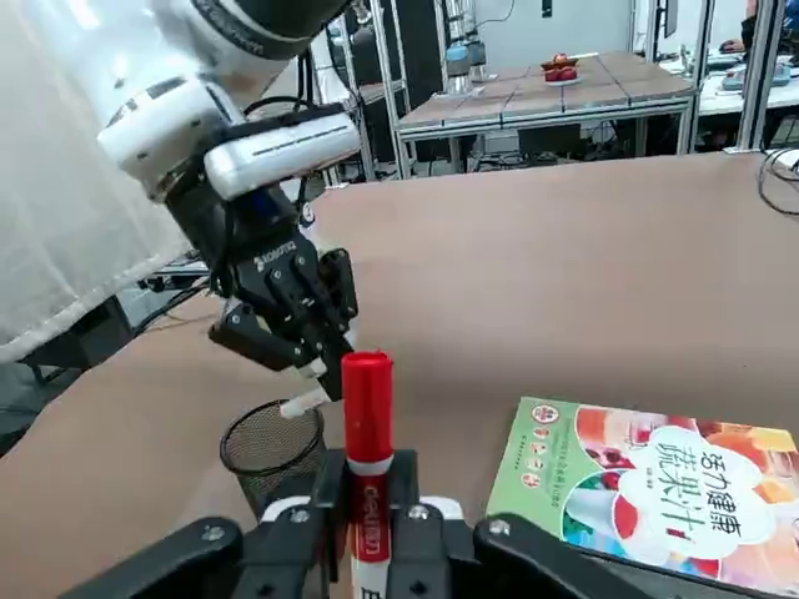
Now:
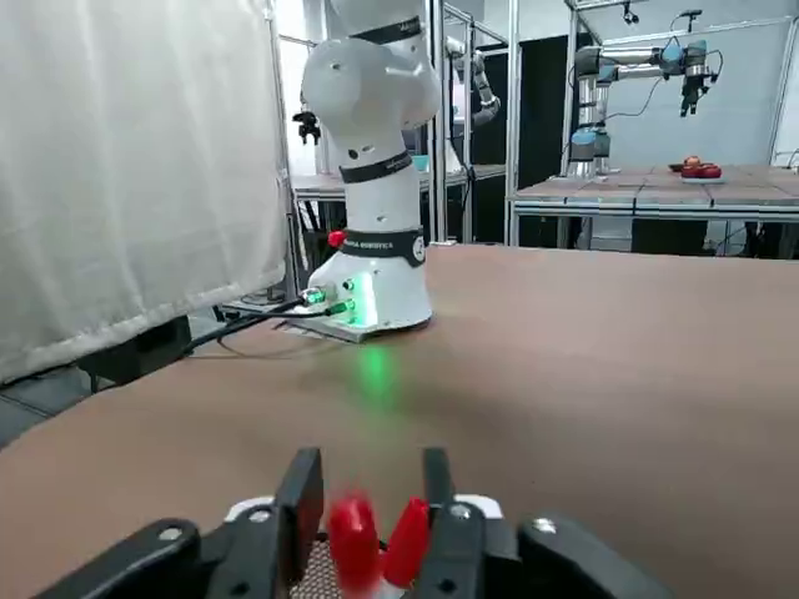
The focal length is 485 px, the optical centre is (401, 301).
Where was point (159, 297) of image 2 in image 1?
[88, 282]
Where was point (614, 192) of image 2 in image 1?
[489, 107]
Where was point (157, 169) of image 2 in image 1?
[51, 162]
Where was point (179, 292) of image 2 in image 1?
[106, 274]
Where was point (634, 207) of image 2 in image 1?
[502, 121]
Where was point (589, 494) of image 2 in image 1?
[430, 363]
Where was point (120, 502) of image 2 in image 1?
[140, 432]
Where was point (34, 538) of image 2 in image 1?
[94, 461]
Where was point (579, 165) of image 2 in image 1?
[457, 80]
